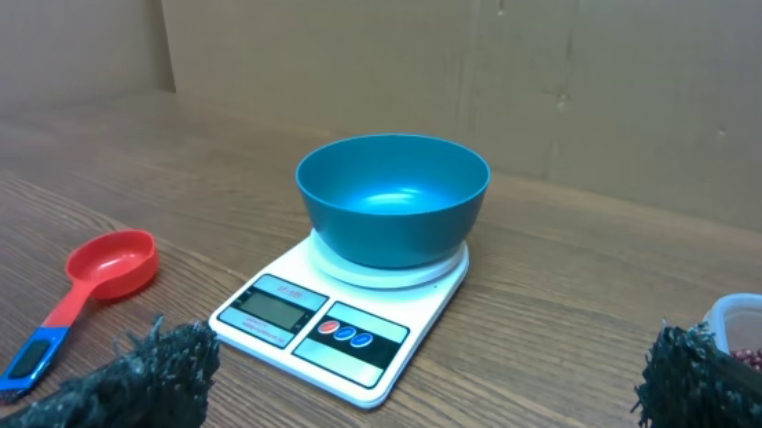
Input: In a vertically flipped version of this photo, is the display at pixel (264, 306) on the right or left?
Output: left
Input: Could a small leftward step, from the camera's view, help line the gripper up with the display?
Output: yes
